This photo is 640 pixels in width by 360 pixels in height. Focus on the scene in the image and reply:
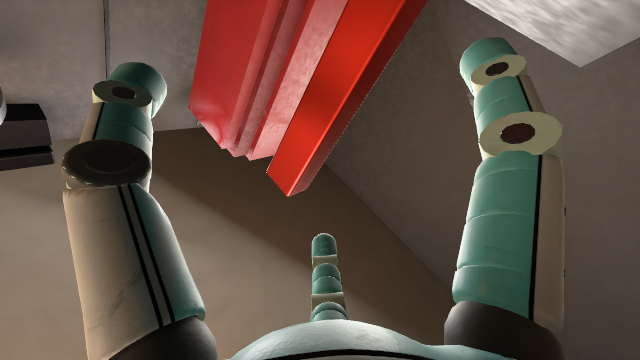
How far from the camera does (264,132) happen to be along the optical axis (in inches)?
82.21

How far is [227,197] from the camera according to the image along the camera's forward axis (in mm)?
2795

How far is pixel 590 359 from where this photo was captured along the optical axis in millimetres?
2722

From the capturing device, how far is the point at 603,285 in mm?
2512

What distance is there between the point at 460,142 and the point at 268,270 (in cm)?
257.6

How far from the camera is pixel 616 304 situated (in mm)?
2489

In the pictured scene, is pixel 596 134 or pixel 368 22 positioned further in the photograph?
pixel 596 134

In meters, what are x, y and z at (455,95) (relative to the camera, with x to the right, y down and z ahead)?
(1.549, -0.966, 2.875)

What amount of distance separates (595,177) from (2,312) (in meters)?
4.594

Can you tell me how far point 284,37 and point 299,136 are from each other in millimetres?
1711

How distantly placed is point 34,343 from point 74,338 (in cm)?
17.1

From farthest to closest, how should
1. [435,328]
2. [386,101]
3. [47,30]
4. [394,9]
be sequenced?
[386,101]
[435,328]
[47,30]
[394,9]

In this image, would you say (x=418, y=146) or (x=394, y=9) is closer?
(x=394, y=9)

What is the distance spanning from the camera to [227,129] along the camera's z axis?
1923mm

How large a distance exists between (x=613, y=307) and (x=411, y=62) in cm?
330.2

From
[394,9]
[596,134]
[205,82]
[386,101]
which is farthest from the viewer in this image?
[386,101]

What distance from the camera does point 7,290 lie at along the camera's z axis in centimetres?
153.4

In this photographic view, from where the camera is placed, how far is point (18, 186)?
193.9 centimetres

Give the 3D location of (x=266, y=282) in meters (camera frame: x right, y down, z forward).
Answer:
(-0.495, 0.948, 2.327)

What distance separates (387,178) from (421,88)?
1.258 m

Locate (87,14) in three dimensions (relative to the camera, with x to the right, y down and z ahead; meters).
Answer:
(-1.308, -0.931, 1.415)

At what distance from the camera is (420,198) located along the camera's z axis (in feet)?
11.191
